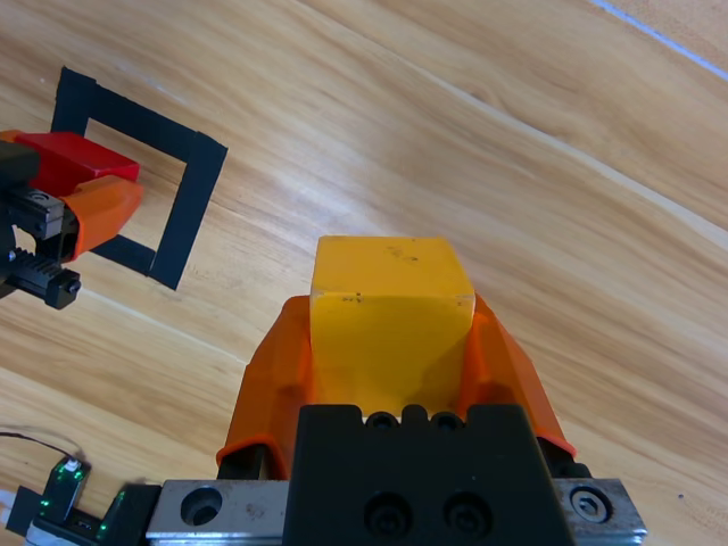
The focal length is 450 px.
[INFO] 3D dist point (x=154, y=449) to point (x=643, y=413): 36.3cm
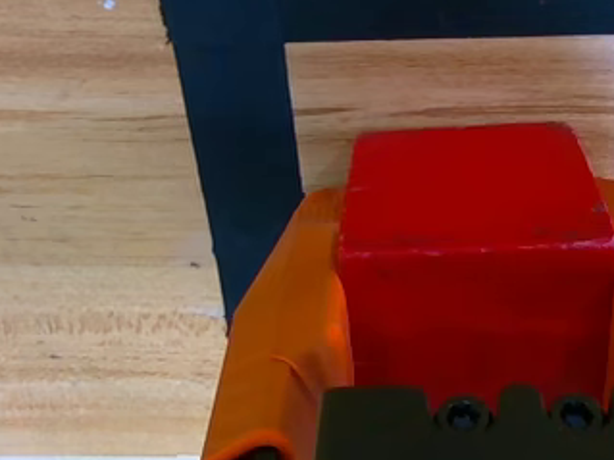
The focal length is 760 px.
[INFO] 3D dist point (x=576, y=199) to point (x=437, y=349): 3.1cm
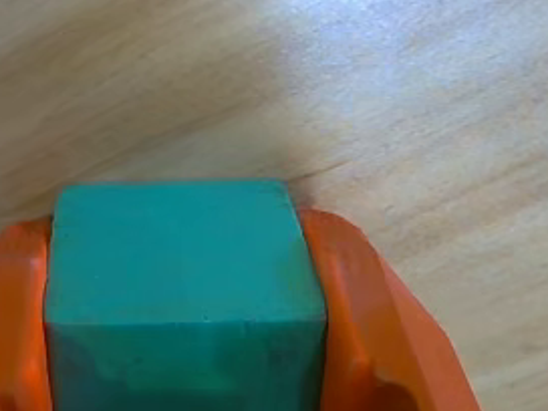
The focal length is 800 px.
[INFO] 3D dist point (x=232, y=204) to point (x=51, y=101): 3.5cm
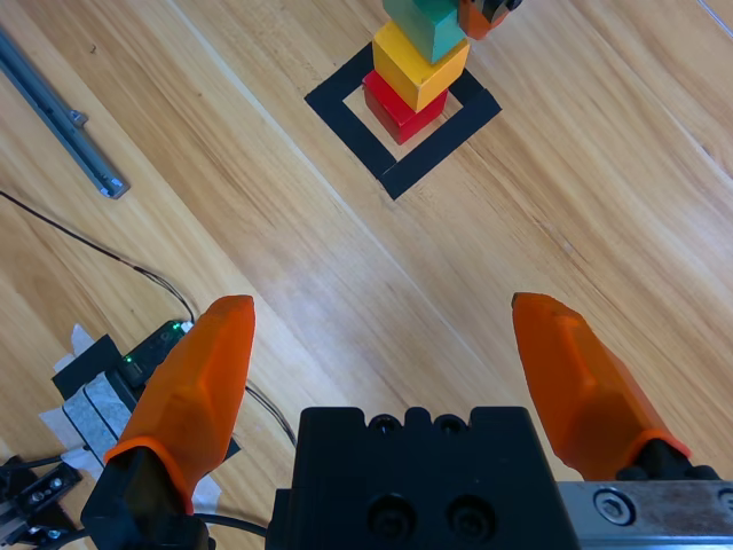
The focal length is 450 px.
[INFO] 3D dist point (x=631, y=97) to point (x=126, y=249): 38.6cm
